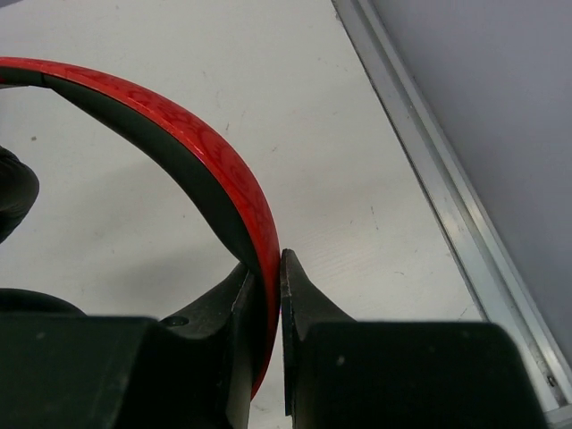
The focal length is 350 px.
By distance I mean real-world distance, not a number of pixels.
Please estimate how far point (186,345) lies from point (80,97). Answer in a sentence.

The actual distance between point (186,345) and point (80,97) is close to 9 cm.

Please estimate how far point (177,45) lies from point (138,17). Answer in a sentence.

The actual distance between point (177,45) and point (138,17) is close to 7 cm.

Please estimate how far point (395,42) lies from point (543,175). Answer in a sentence.

The actual distance between point (395,42) and point (543,175) is close to 24 cm.

